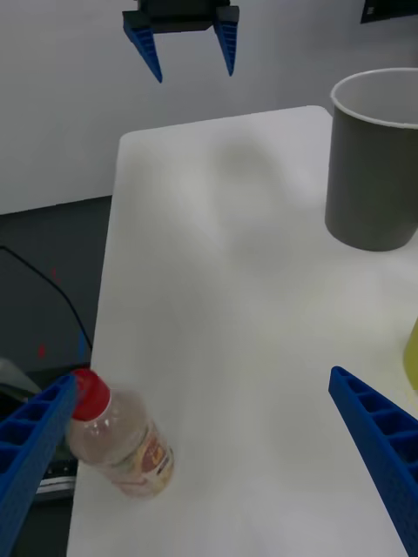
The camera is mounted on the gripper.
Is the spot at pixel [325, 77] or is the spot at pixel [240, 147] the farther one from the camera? The spot at pixel [325, 77] is the more distant one.
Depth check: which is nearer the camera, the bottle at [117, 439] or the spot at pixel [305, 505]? It's the bottle at [117, 439].
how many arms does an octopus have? eight
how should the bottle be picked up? grip it gently around the body
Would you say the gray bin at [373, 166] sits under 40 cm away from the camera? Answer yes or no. No
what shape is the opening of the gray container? round
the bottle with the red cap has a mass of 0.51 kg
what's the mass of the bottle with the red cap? 0.51 kg
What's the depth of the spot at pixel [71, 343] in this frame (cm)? Around 142 cm.
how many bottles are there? just one
